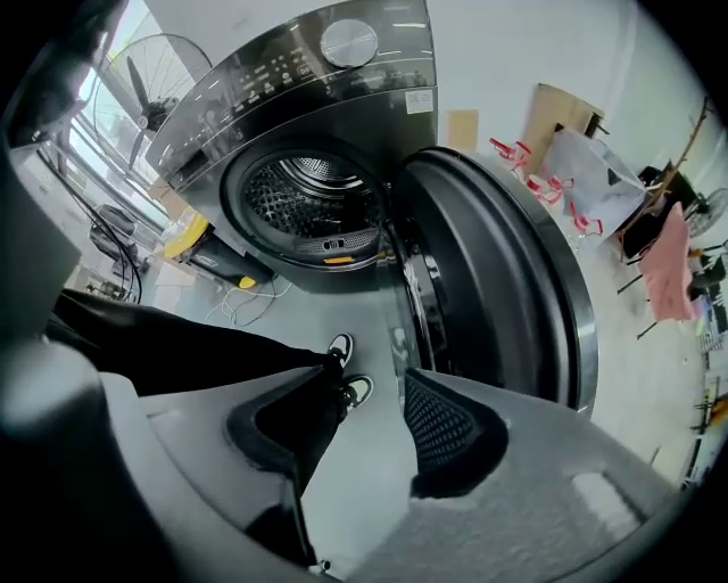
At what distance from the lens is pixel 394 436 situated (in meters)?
0.555

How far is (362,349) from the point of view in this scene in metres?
0.720

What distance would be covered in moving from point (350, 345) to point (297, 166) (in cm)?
84.5

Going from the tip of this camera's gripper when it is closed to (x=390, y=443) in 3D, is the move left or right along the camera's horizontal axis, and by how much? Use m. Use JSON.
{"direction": "right", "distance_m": 0.110}

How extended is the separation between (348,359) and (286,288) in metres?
0.525

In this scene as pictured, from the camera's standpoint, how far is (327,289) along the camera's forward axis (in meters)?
0.795

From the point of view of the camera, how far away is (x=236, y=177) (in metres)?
0.273

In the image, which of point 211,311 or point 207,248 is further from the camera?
point 211,311

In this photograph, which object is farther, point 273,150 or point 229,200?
point 229,200

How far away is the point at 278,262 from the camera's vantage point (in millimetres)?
577

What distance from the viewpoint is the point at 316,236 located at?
0.583 m

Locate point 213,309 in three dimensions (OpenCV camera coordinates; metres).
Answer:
(-1.096, 0.164, 1.004)

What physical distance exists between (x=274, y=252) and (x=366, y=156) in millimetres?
431

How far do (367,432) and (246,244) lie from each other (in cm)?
83.0

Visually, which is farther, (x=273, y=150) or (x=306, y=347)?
(x=306, y=347)

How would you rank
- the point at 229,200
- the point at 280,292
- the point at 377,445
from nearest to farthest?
the point at 229,200 → the point at 377,445 → the point at 280,292

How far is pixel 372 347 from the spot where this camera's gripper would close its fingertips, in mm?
644

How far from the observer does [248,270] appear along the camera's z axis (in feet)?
2.719

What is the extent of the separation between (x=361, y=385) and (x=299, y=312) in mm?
467

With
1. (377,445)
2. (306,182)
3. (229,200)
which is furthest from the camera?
(306,182)

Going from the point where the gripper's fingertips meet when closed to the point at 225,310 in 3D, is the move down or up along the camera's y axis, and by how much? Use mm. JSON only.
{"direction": "down", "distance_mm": 107}

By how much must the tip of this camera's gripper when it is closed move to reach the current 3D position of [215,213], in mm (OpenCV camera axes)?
(-379, -242, 237)

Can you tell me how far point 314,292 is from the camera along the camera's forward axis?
840mm

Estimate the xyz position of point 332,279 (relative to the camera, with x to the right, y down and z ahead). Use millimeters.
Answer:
(-129, -28, 681)

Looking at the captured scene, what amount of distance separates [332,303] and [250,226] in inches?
19.97

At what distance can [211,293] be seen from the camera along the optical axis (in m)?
1.067

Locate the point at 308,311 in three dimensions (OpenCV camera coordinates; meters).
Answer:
(-0.283, 0.126, 0.841)
